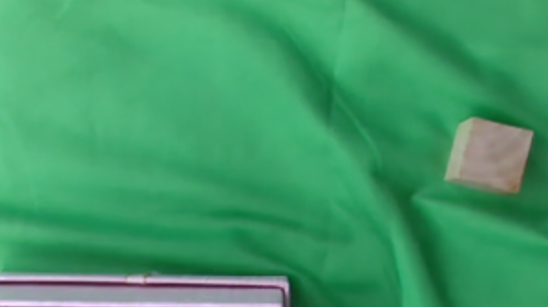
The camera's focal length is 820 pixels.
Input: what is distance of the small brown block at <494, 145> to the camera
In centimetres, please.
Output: Roughly 39.9 cm.
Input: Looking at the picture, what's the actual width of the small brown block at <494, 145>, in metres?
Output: Roughly 0.036 m.
